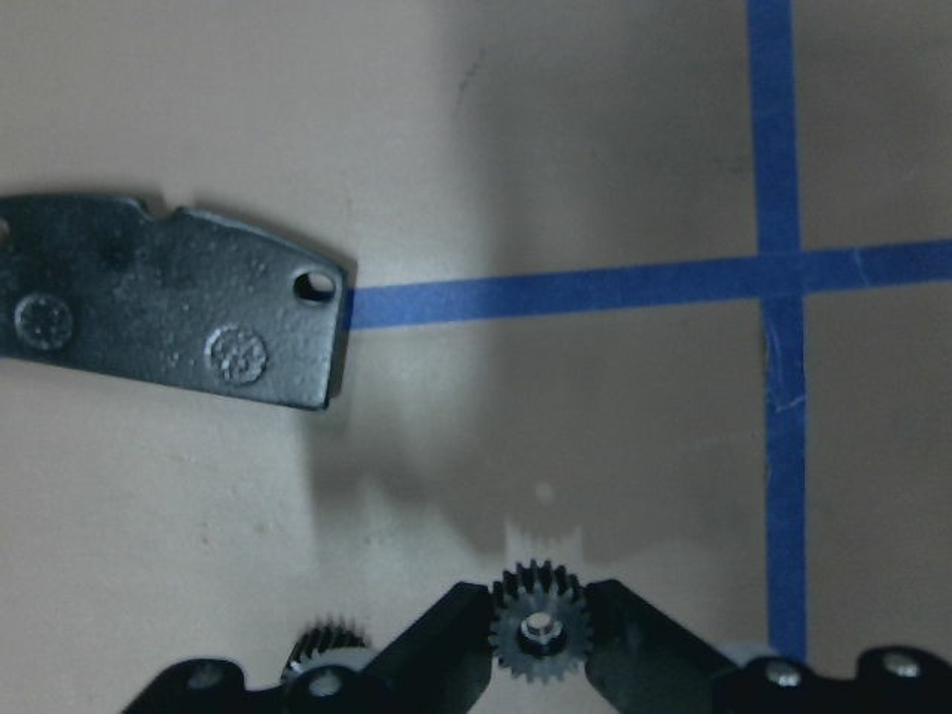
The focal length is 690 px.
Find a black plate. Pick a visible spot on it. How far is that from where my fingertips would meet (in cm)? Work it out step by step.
Where the fingertips would meet: at (533, 607), depth ~ 16.0 cm
Black plate: at (179, 322), depth ~ 15.9 cm
Ahead = object depth - fingertip depth = 15.9 - 16.0 = -0.1 cm
Right of the fingertips ~ -8.2 cm
Down from the fingertips ~ -6.6 cm
Total distance = sqrt(ahead**2 + right**2 + down**2) = sqrt((-0.1)**2 + (-8.2)**2 + (-6.6)**2) = 10.5 cm
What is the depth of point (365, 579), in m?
0.179
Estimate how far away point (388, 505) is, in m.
0.175
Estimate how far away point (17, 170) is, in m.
0.163
